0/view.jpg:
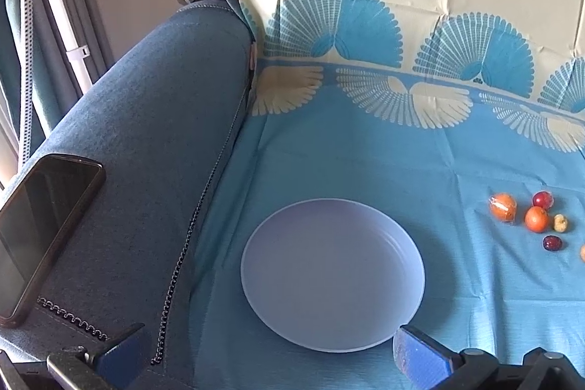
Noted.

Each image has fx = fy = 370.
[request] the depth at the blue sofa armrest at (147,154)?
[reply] 35.3cm
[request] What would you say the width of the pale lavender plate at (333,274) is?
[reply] 20.1cm
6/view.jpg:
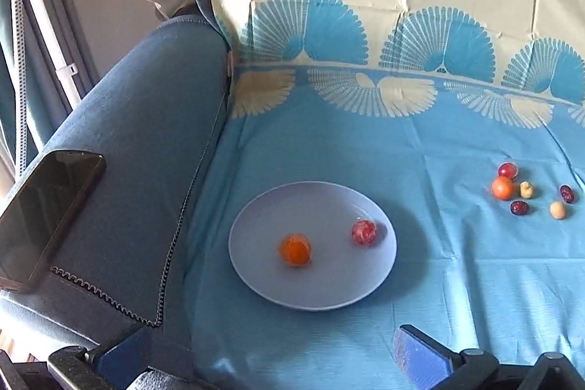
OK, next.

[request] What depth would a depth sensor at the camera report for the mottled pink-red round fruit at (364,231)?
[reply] 43.9cm
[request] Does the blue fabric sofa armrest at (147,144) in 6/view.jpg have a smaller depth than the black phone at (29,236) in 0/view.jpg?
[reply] No
